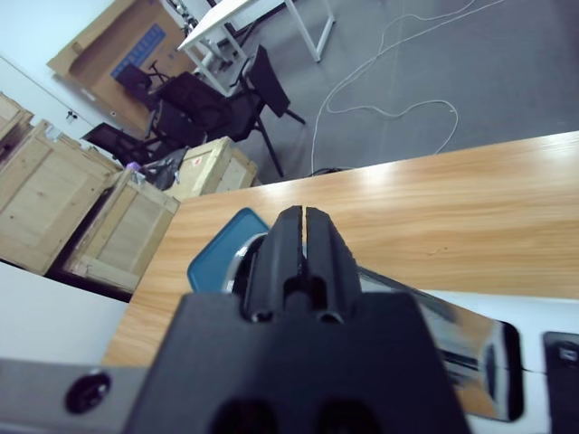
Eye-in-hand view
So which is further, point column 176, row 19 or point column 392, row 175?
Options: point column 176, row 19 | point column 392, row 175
point column 176, row 19
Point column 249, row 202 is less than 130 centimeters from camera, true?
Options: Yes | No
Yes
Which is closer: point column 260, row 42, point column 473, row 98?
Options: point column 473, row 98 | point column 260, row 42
point column 473, row 98
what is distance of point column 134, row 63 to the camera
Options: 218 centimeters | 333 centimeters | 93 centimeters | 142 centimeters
333 centimeters
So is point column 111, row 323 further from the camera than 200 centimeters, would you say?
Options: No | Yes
No
